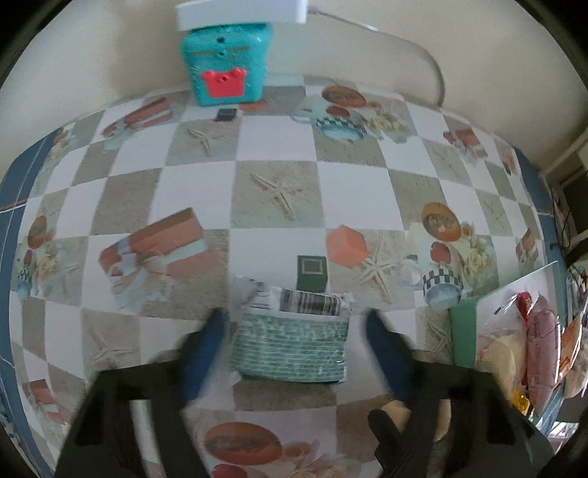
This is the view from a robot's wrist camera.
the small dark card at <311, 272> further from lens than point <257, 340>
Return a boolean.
true
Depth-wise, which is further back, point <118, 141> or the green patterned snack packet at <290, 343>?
point <118, 141>
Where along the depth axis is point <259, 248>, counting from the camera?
14.9 cm
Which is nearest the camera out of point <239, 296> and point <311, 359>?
point <311, 359>
